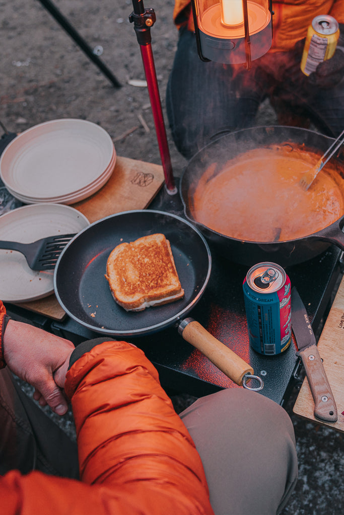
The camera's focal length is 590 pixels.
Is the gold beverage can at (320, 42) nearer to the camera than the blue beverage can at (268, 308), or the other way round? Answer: the blue beverage can
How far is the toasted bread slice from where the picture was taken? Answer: 90.1 centimeters
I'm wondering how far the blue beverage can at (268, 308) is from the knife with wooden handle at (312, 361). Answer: 12.4 centimeters
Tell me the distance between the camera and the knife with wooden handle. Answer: 81.9 centimeters
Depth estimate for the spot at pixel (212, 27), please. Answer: 75.5 centimeters
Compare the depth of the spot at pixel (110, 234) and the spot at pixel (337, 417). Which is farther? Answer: the spot at pixel (110, 234)
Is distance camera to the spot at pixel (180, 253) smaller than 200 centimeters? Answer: yes
